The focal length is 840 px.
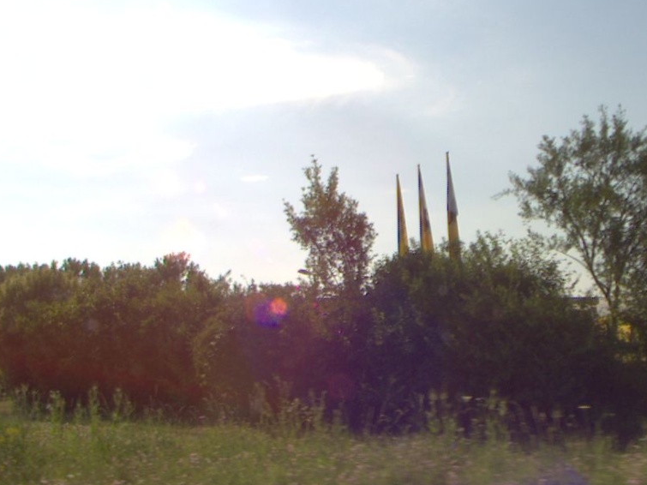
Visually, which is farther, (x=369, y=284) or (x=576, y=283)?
(x=369, y=284)

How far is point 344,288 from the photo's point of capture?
16.4 m

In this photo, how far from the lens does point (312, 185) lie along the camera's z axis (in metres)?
17.5

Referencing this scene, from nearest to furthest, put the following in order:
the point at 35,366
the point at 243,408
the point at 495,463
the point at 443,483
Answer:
the point at 443,483, the point at 495,463, the point at 243,408, the point at 35,366

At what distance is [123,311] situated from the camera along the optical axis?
848 inches

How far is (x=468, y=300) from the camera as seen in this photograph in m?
12.9

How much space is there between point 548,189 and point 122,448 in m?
9.56

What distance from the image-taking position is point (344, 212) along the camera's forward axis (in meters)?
16.9

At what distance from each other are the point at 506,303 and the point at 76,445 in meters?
6.89

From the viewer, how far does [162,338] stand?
20008mm

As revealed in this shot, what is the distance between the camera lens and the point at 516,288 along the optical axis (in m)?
14.4

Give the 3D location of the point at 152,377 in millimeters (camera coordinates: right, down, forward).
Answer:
(-4102, 3120, 20182)

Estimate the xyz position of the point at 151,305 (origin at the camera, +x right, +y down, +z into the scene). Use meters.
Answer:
(-4.17, 1.49, 20.74)

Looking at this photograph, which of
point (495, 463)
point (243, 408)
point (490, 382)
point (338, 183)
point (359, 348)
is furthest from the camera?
point (338, 183)

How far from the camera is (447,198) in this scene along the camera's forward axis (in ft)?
111

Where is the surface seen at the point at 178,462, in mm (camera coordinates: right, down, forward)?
(-1487, 2166, 8552)

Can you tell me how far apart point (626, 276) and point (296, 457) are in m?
9.65

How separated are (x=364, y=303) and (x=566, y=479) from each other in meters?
9.66

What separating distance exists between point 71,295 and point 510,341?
1683 cm

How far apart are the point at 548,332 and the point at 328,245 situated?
18.3 feet

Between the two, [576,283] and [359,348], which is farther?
[359,348]

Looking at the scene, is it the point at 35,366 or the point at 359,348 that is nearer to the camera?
the point at 359,348

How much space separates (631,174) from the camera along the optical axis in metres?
14.8
